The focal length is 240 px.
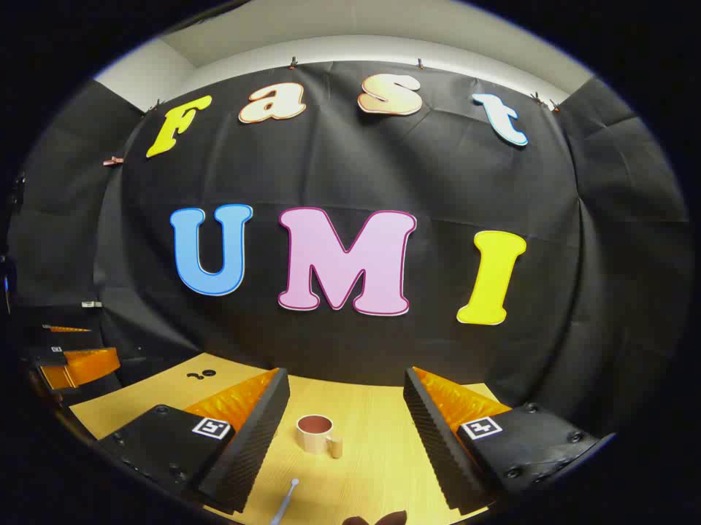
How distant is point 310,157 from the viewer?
0.608 meters

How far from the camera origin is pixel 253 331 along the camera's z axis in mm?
678

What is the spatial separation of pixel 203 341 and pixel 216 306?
0.715 feet

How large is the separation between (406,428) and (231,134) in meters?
1.110

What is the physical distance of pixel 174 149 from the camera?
58.9cm

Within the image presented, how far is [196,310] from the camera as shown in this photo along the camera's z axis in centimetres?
67.5

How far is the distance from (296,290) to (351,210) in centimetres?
28.7

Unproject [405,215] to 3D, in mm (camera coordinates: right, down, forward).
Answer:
(145, -141, 599)

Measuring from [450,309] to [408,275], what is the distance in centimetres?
16.2

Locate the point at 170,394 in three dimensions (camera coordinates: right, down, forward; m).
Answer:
(-0.563, 0.465, 0.455)

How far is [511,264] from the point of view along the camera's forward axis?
1.850ft

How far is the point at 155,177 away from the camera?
602 mm

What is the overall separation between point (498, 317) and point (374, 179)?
571mm

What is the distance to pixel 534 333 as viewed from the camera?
0.564 m

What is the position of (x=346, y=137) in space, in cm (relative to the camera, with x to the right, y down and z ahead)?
(-0.9, -41.7, 60.1)

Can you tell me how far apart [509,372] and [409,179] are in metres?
0.787

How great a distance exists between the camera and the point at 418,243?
23.60 inches

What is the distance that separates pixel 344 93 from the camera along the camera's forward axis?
59.2 centimetres
